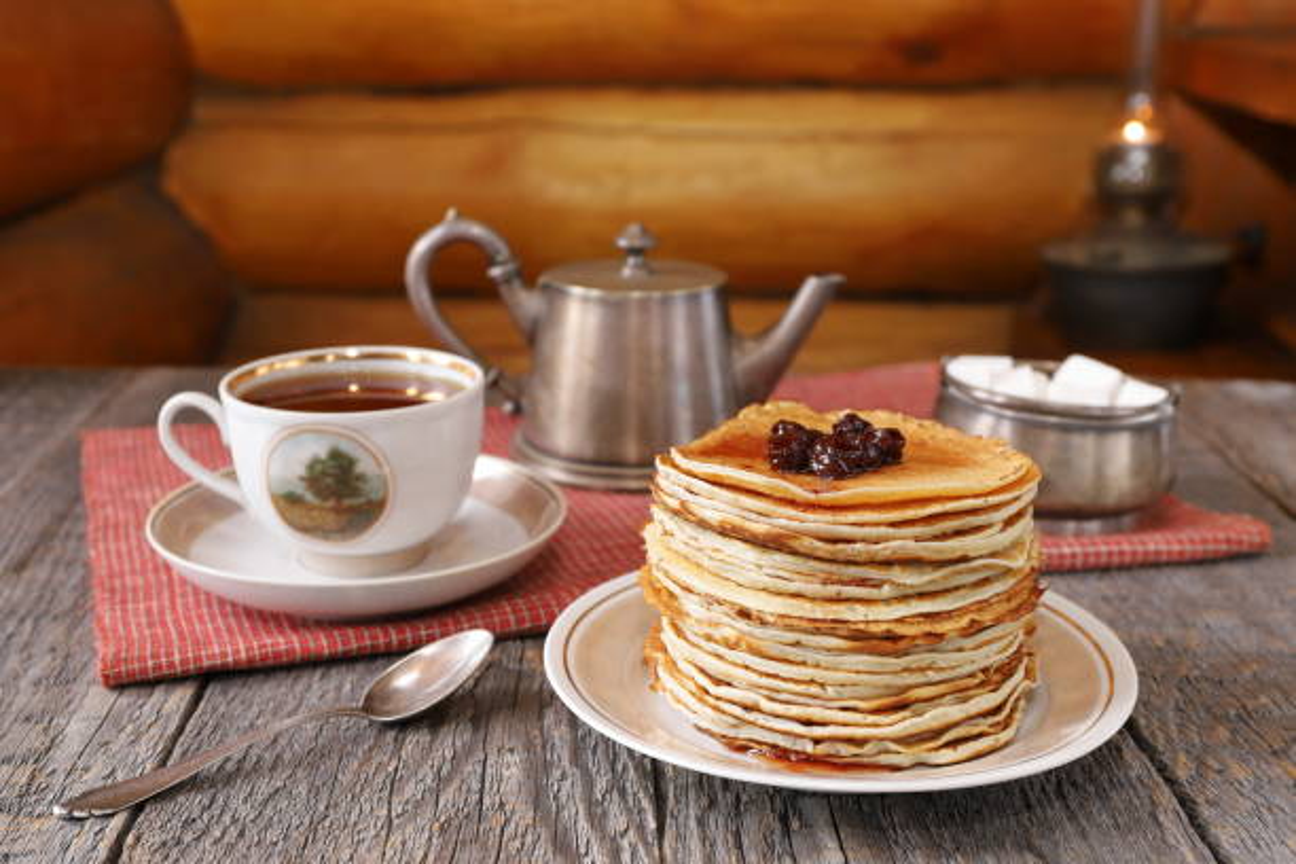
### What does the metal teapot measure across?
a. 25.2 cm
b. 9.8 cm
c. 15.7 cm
c

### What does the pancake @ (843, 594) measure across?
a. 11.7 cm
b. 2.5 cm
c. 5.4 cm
a

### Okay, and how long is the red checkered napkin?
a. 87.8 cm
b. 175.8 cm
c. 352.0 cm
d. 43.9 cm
d

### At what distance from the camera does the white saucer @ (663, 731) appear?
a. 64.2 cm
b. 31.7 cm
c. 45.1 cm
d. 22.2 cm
a

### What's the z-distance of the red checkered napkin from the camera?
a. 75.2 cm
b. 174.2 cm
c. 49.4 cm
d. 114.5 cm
a

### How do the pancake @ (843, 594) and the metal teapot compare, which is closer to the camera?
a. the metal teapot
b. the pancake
b

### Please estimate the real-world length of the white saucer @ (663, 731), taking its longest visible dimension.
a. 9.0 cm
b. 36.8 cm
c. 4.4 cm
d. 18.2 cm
d

